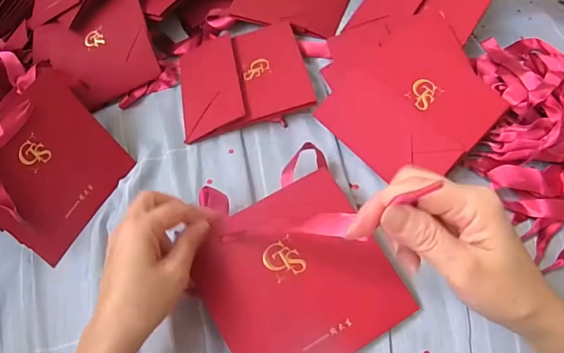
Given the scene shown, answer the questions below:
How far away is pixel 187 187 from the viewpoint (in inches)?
15.79

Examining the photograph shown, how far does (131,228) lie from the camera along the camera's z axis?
0.272m

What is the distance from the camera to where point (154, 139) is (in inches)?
17.40

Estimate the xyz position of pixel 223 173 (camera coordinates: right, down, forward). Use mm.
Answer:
(-56, -3, 406)

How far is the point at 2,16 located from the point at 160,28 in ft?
1.048

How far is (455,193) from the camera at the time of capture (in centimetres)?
21.0

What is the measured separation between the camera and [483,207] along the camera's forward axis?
0.203 metres

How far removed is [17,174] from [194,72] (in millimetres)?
231

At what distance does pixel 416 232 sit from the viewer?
0.682 ft

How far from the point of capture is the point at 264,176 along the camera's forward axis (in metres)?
0.400

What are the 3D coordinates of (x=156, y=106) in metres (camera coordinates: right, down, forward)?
(-0.146, -0.081, 0.472)

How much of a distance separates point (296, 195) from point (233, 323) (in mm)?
114

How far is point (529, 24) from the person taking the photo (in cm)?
48.9

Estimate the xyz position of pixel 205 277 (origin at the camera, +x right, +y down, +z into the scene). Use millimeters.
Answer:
(-59, 77, 317)

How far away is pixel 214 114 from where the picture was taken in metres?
0.430

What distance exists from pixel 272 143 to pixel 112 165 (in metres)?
0.168
